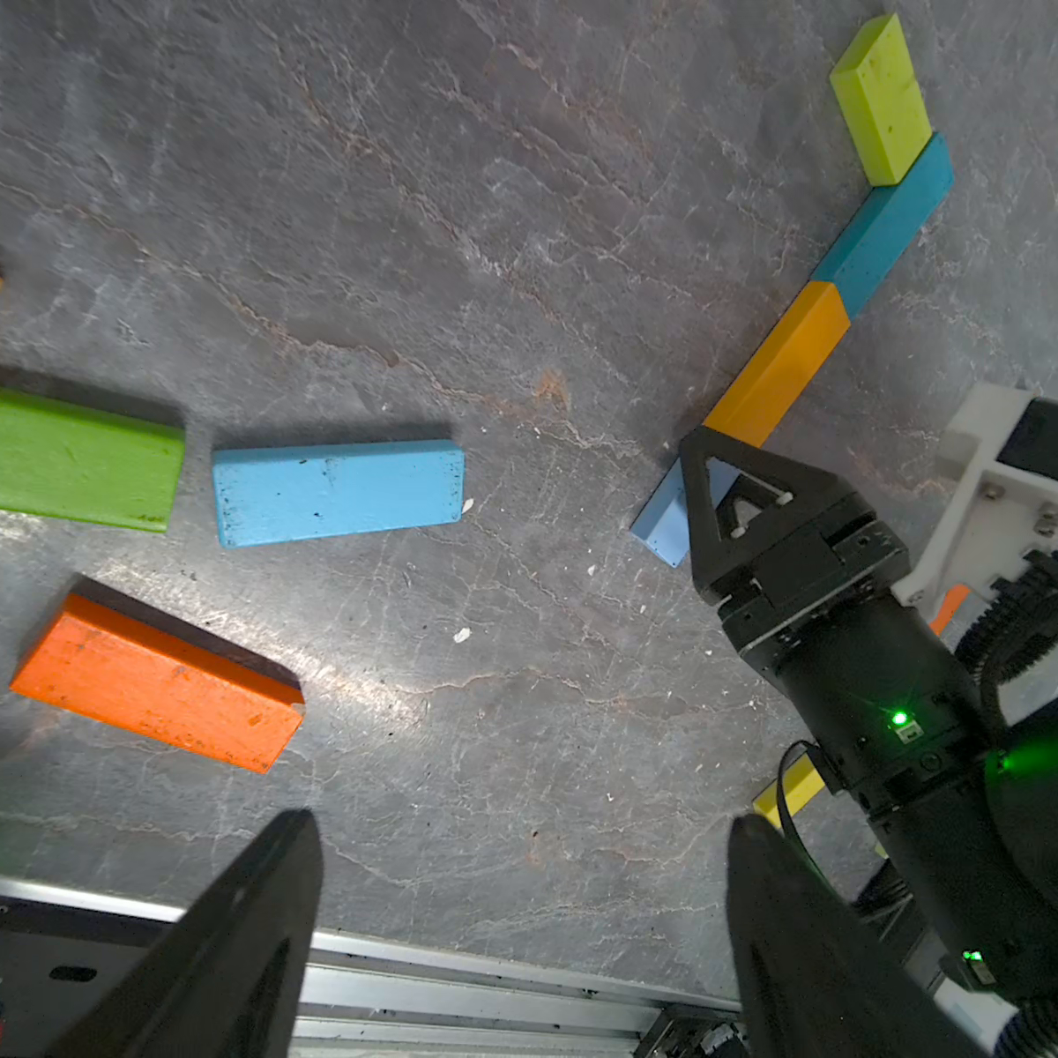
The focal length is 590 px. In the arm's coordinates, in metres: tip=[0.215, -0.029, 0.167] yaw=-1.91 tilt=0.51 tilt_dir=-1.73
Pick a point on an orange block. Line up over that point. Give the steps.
Orange block: pixel (115, 670)
Going straight down, the gripper lands at: (325, 525)
Error right in the image ≈ -0.072 m
Error up in the image ≈ -0.035 m
Image right, in the arm's axes = (cos(yaw), sin(yaw)) = (cos(-1.91), sin(-1.91)) = (-0.333, -0.943)
Image up, in the arm's axes = (-sin(yaw), cos(yaw)) = (0.943, -0.333)
Move = error right × image right + error up × image up = -0.072 × (-0.333, -0.943) + (-0.035) × (0.943, -0.333) = (-0.009, 0.080) m
Target = tip + move = (0.215, -0.029) + (-0.009, 0.080) = (0.206, 0.051) m
Distance to move = √((-0.009)² + 0.080²) = 0.081 m
Lined up to begin with (within 0.02 m)? 0.081 ≥ 0.02, so no
